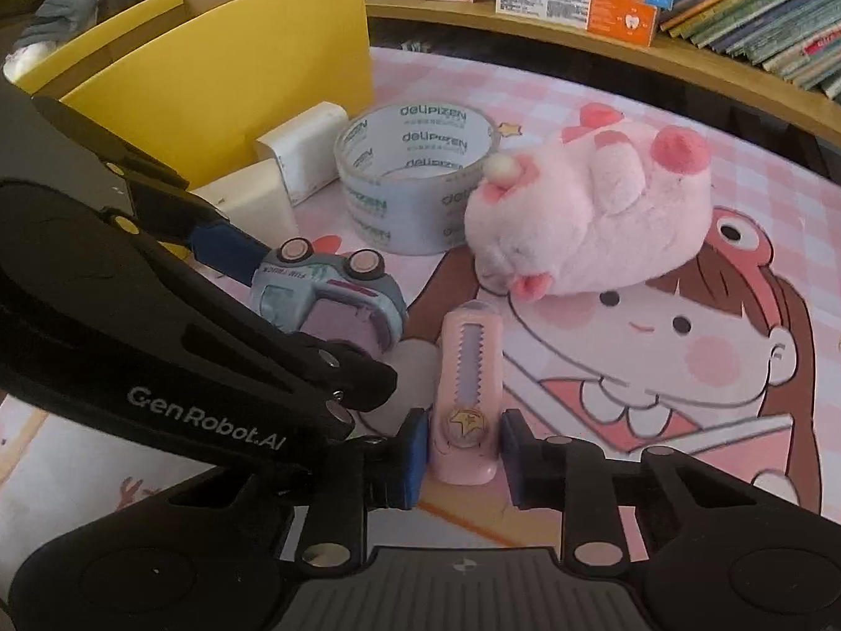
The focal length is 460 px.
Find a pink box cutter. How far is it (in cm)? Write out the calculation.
Position in the image: (471, 394)
Endpoints: (436, 390), (502, 395)
Apparent span = sqrt((502 - 436)**2 + (395 - 390)**2) = 66 px
Actual span ~ 2.3 cm
Depth = focal length * actual span / apparent span = 460 * 2.3 / 66 = 16.0 cm
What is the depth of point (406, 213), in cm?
20.5
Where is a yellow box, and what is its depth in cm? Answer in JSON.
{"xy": [229, 58], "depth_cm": 19.9}
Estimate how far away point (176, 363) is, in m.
0.06
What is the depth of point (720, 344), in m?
0.19
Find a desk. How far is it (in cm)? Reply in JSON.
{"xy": [787, 282], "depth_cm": 21.5}
